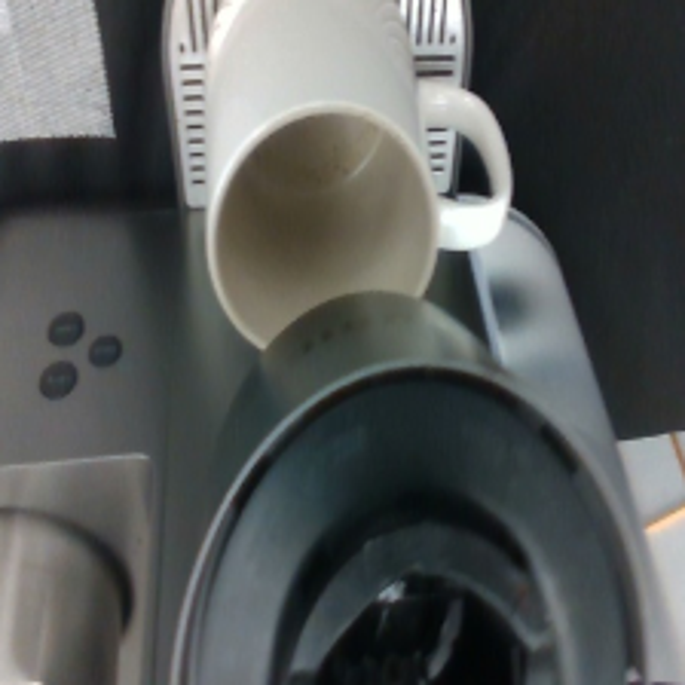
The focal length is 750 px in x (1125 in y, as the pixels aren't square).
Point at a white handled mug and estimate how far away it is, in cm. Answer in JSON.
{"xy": [319, 181], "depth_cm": 38.7}
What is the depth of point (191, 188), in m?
0.395
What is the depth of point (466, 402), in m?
0.161
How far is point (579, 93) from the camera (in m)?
0.416
